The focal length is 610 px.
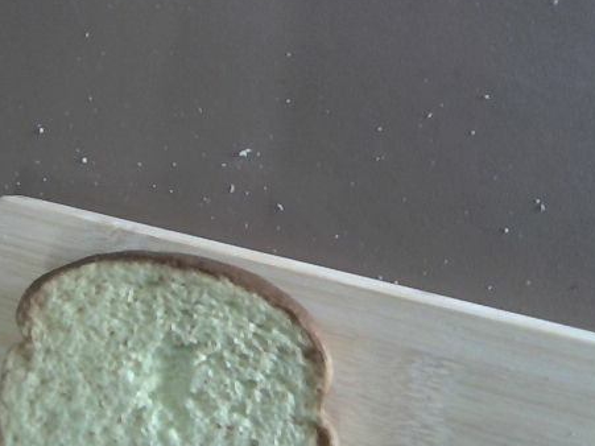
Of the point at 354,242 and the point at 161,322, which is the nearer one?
the point at 161,322

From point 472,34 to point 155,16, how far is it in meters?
0.12

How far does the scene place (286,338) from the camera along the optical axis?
0.625 feet

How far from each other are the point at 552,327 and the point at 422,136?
7.5 cm

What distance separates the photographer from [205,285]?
7.58 inches

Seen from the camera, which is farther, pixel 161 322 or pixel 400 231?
pixel 400 231

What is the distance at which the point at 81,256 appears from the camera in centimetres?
21.6

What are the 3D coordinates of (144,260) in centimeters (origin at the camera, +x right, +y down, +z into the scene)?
(-4.9, 1.2, 19.5)

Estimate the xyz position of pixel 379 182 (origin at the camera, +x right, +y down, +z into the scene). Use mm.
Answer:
(29, -14, 219)

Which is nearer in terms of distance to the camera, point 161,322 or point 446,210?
point 161,322

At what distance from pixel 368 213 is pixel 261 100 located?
5.6 centimetres

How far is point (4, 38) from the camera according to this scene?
0.23m

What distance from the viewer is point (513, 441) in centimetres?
20.3

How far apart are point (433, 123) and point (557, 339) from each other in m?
0.08

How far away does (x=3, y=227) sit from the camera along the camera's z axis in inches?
8.58

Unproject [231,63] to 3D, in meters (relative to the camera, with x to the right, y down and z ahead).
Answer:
(-0.024, -0.059, 0.223)

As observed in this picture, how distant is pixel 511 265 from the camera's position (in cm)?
21.6

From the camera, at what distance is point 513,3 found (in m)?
0.21

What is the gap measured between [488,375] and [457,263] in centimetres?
3.8

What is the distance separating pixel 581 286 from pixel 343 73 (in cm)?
10.9

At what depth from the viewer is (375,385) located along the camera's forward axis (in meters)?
0.21
